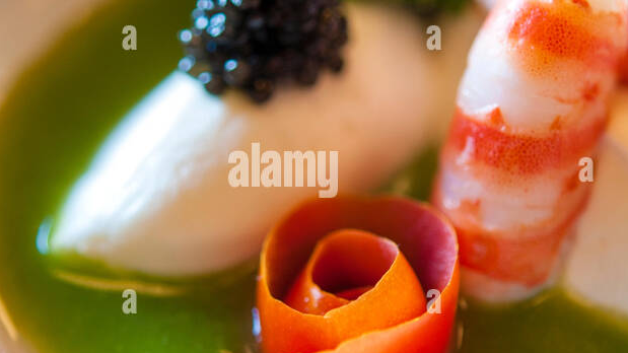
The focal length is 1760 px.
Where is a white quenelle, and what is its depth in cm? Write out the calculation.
Location: (206, 138)
Edges: (50, 248), (473, 37)
Apparent size = sqrt((473 - 50)^2 + (248 - 37)^2) = 473 px
True size: about 6.6 cm
Distance from the camera = focal length * true size / apparent size = 1760 * 6.6 / 473 = 24.6 cm
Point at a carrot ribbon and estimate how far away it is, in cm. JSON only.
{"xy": [354, 305], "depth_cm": 21.9}
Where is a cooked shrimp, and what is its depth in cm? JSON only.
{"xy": [534, 119], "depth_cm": 22.3}
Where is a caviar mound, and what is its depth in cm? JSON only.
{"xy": [260, 8], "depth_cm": 23.3}
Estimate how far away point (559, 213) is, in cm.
23.3
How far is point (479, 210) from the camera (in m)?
0.232
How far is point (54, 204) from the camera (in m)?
0.248
